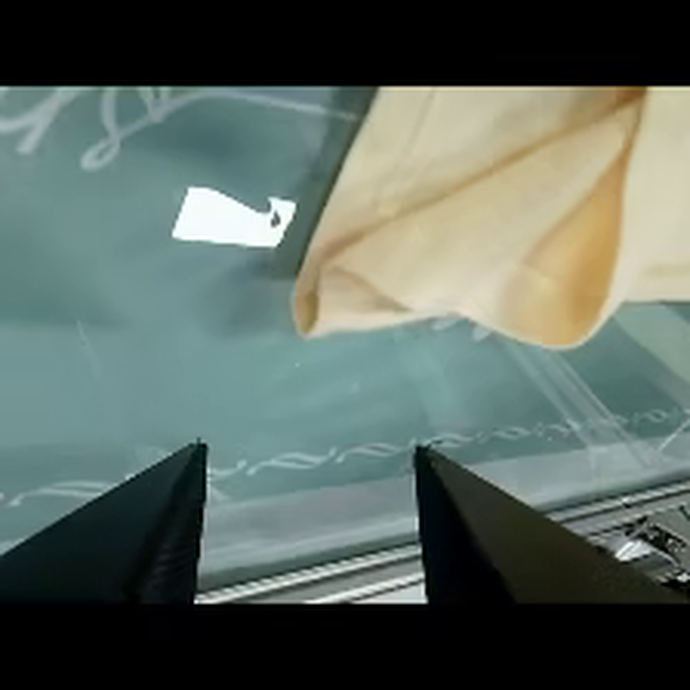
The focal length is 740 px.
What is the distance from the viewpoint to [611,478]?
408 mm

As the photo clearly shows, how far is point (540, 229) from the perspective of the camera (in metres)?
0.212

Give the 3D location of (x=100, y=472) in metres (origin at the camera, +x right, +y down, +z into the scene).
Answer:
(-0.060, 0.032, 0.202)

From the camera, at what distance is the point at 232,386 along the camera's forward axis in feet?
0.660

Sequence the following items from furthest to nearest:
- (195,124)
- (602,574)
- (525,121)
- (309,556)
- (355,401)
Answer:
1. (309,556)
2. (355,401)
3. (525,121)
4. (195,124)
5. (602,574)

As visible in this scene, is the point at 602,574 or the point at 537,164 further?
the point at 537,164

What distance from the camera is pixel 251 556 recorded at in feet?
0.918

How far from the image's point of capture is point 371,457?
26.5 cm

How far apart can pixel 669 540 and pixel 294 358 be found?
0.346 m

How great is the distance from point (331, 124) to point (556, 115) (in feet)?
0.206

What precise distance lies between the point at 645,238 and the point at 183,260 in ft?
0.502

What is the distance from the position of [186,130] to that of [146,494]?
7.8 centimetres

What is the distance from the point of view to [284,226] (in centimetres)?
17.0

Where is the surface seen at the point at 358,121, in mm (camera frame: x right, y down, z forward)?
(8, -50, 158)

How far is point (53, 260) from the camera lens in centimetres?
14.9

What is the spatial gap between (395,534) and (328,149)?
211 millimetres

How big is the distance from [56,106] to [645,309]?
227 millimetres

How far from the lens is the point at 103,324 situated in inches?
6.51

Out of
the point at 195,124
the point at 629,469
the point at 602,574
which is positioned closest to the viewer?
the point at 602,574

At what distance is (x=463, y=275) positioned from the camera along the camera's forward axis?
8.36 inches

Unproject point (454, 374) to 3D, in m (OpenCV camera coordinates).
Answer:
(0.045, 0.006, 0.249)

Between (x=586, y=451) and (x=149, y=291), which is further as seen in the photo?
(x=586, y=451)

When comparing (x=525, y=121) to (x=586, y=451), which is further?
(x=586, y=451)
